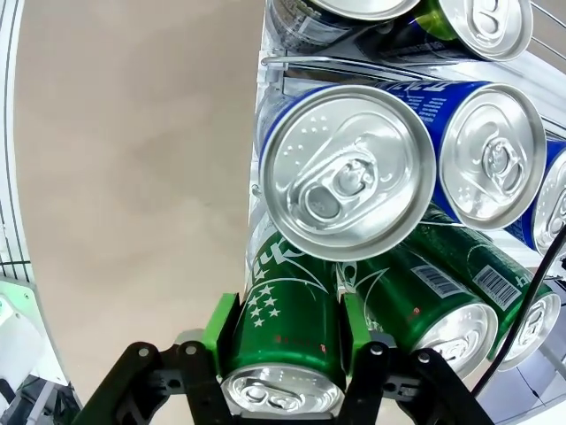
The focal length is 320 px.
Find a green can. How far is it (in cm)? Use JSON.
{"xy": [284, 369], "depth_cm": 9.4}
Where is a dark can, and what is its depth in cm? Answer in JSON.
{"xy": [443, 31], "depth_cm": 9.2}
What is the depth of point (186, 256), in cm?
25.1
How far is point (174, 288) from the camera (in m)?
0.262
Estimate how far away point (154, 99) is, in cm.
20.3
